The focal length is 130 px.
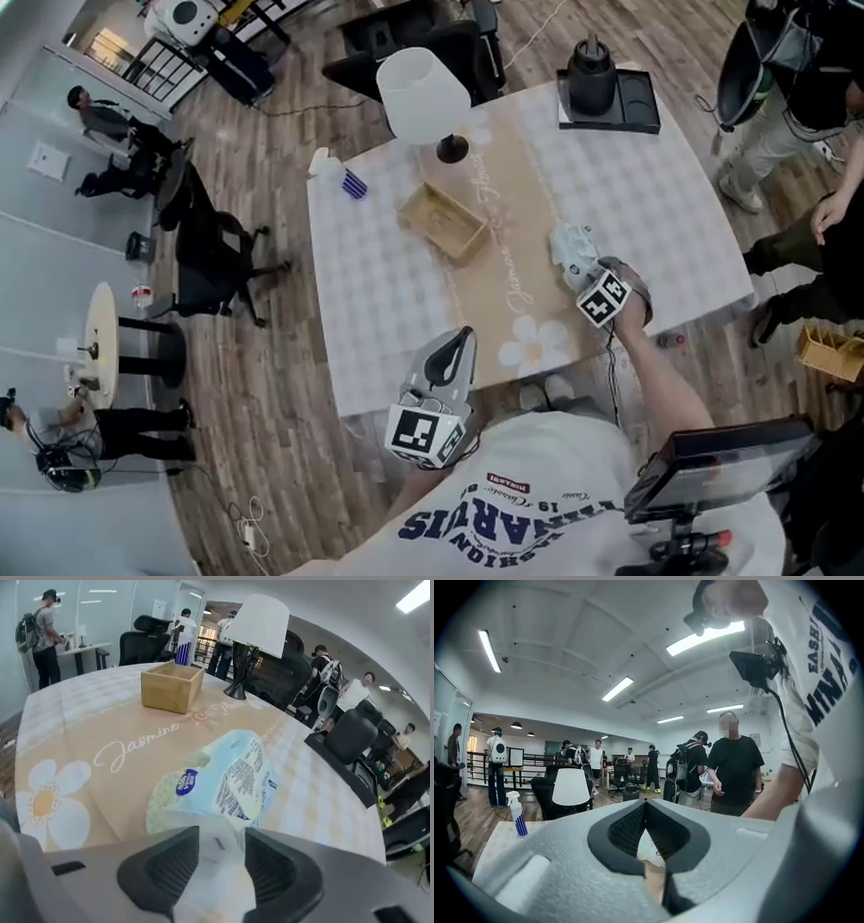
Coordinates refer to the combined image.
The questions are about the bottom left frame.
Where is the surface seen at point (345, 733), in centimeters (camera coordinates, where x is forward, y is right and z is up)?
(31.8, 40.6, 6.8)

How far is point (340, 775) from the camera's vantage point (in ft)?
1.037

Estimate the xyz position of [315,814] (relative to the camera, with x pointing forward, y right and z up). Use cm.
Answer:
(19.9, 18.8, -11.6)

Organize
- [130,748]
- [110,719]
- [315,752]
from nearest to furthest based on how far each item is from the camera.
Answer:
[130,748] < [110,719] < [315,752]

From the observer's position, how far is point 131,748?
213 mm

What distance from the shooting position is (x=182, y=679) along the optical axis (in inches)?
10.54

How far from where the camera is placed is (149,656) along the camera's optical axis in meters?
1.197

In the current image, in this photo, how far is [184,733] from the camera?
0.895 feet

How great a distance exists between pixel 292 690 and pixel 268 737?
1.554ft

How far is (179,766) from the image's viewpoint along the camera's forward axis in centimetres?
21.2

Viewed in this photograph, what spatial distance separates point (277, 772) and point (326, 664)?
7.194 ft

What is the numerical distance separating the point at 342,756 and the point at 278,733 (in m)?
0.240

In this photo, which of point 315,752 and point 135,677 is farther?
point 135,677

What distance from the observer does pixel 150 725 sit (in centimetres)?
26.7

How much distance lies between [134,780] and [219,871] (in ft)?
0.528

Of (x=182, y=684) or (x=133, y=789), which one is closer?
(x=133, y=789)

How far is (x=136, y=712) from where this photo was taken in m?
0.291
